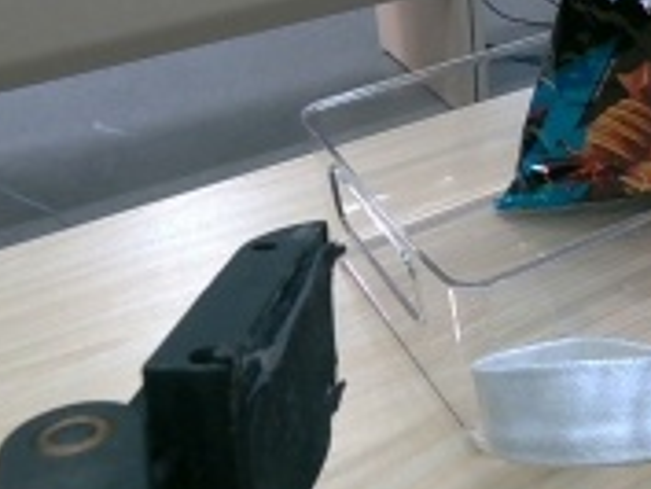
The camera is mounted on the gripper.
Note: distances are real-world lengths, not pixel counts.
Between pixel (527, 332) and pixel (351, 123), how far is it?
Answer:
Roughly 5.5 inches
How far are pixel (472, 12) and pixel (240, 428) from each other?
Answer:
Roughly 68.0 inches
From where this photo was taken, how far away is pixel (240, 428)?
Answer:
Roughly 2.7 inches
I want to know how far pixel (472, 12) is from the camera.
Answer:
Roughly 66.3 inches
